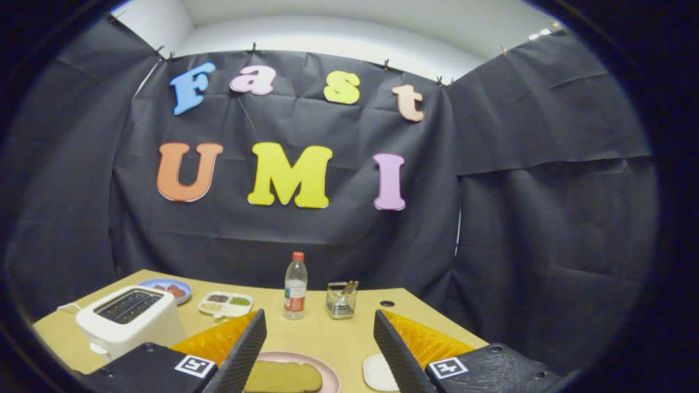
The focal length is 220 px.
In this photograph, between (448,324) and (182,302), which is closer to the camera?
(182,302)

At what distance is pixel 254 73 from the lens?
970 millimetres

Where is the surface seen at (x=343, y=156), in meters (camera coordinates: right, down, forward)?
(-0.024, -0.216, 1.051)

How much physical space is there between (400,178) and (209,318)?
104.6cm

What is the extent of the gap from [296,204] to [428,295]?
87.2 cm

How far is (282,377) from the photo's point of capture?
0.832 ft

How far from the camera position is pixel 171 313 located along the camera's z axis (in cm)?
25.1

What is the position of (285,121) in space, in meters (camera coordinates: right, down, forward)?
(-0.296, -0.419, 0.989)

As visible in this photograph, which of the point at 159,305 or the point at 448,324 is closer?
the point at 159,305

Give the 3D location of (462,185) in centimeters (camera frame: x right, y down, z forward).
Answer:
(63.9, -8.4, 115.5)

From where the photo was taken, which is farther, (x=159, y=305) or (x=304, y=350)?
(x=304, y=350)

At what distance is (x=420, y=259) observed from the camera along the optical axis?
1.06 meters

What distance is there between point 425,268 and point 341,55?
1.55 meters

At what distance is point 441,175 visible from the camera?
1144mm

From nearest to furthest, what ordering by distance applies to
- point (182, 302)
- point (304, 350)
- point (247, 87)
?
point (304, 350) < point (182, 302) < point (247, 87)

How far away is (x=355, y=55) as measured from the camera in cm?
121.0

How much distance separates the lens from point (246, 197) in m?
0.90

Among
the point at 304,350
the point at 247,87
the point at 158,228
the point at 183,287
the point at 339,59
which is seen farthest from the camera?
the point at 339,59

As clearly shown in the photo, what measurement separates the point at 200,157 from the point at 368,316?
3.328 feet

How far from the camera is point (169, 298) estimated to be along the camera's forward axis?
269 mm

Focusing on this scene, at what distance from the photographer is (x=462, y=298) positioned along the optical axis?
3.057ft

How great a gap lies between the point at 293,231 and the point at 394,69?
1.32 meters

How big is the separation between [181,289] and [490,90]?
1817 mm
